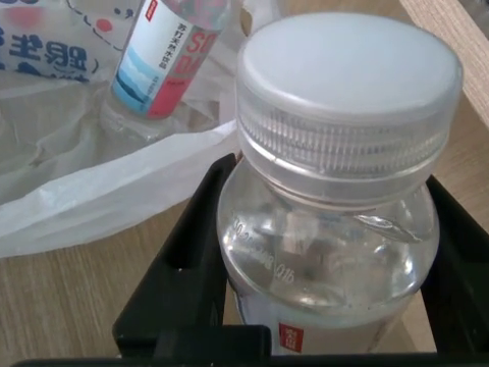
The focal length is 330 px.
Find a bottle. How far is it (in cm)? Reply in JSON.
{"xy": [178, 24], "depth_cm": 22.1}
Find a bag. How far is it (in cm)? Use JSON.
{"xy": [63, 185], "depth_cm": 20.8}
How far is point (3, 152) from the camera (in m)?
0.261
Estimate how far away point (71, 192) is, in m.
0.211
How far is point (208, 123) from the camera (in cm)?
38.8
